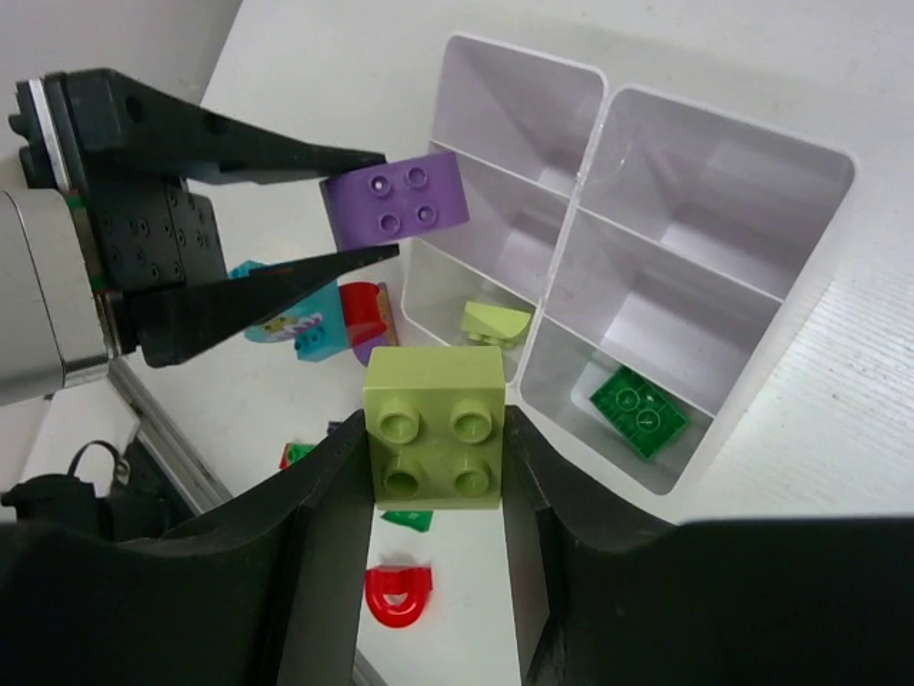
Operator: need width of the green lego @ <433, 399>
[cm]
Robot: 3.1 cm
